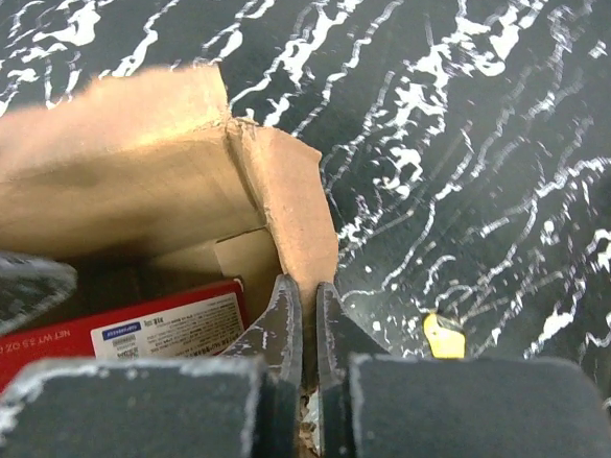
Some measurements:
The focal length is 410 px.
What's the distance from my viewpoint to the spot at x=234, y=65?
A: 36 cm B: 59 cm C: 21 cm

A

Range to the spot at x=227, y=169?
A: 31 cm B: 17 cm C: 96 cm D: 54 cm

B

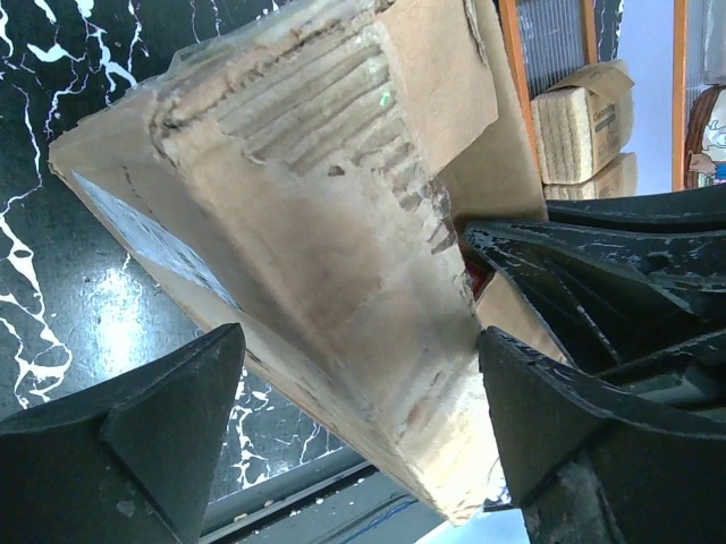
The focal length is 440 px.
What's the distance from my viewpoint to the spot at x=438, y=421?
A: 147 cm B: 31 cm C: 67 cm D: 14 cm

D

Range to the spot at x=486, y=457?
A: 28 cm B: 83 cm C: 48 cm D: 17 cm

D

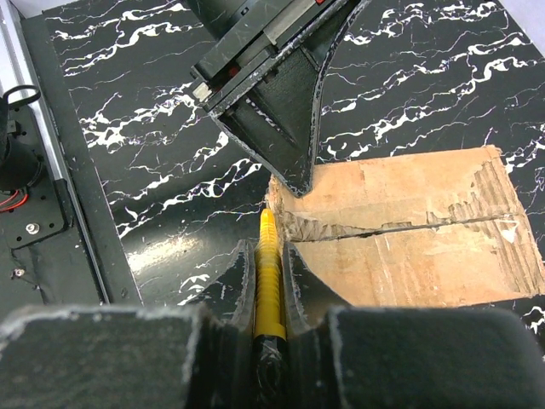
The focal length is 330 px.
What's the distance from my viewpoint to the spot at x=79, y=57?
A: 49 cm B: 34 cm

A

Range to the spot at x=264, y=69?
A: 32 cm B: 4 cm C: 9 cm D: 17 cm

D

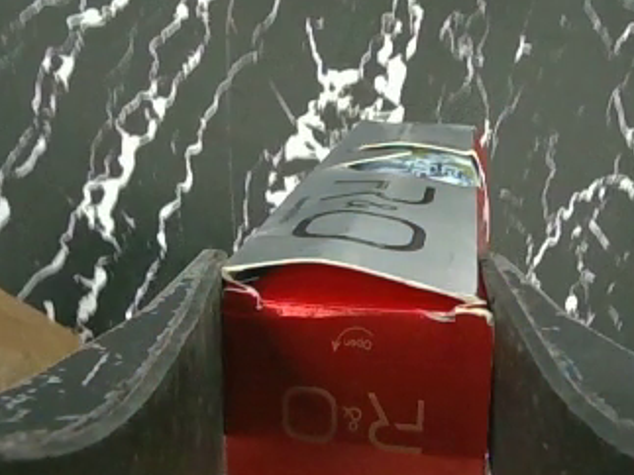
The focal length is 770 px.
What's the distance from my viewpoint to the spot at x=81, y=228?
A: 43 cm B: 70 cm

A

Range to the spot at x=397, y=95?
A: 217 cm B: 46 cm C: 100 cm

B

